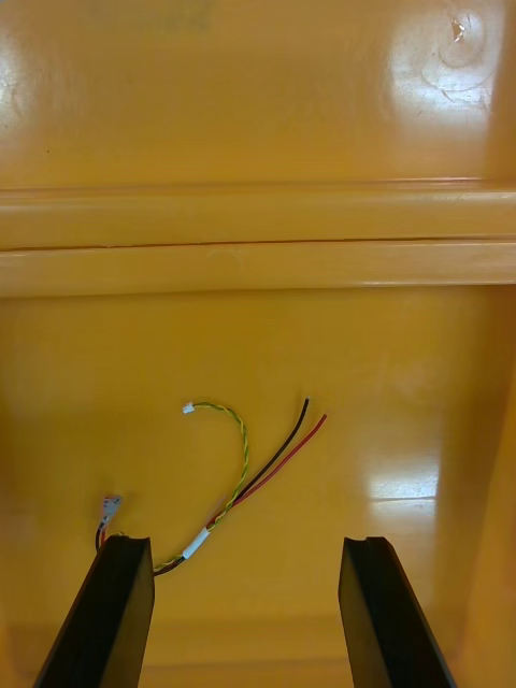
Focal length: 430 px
Q: Tell me which of the surface at <276, 469> and the surface at <390, 62> is more distant from the lens.
A: The surface at <276, 469>.
Q: Tell me which of the surface at <126, 269> and the surface at <146, 342> is more distant from the lens.
A: The surface at <146, 342>.
Q: Tell me which of the surface at <337, 187> and the surface at <350, 470> is more distant from the lens.
A: The surface at <350, 470>.
Q: What's the as-the-crow-flies distance from the surface at <146, 342> to the surface at <337, 187>?
A: 11.6 cm.
Q: From the camera, how far is the surface at <281, 388>?
A: 22.3 cm.
Q: how far the surface at <281, 388> from the surface at <126, 269>
A: 11.3 cm.
Q: The surface at <350, 470> and the surface at <390, 62>: distance?
A: 20.1 cm.
